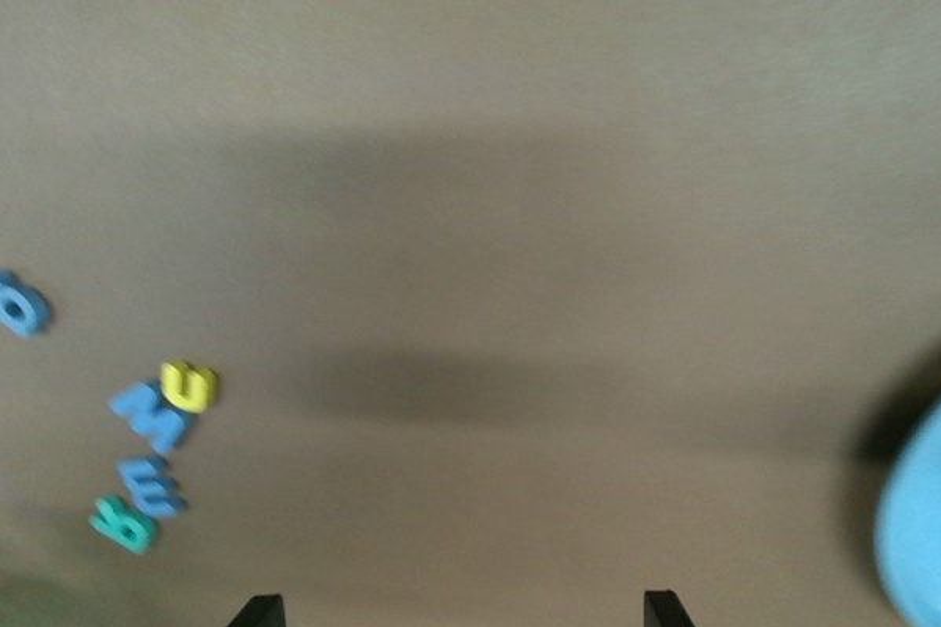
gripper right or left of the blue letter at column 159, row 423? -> Right.
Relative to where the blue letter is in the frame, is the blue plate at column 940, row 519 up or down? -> Down.
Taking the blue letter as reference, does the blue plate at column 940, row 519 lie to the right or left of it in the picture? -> Right.
